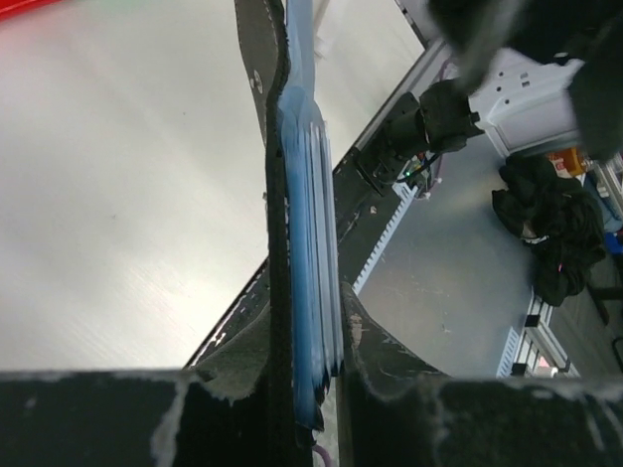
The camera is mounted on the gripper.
Question: distance from camera to the surface at (489, 188)? (in cm)
Answer: 82.5 cm

Question: Which object lies further away from the lens, the surface at (299, 245) or the surface at (545, 218)?
Answer: the surface at (545, 218)

Question: Report the depth value at the surface at (401, 105). (in cm)
Answer: 67.3 cm

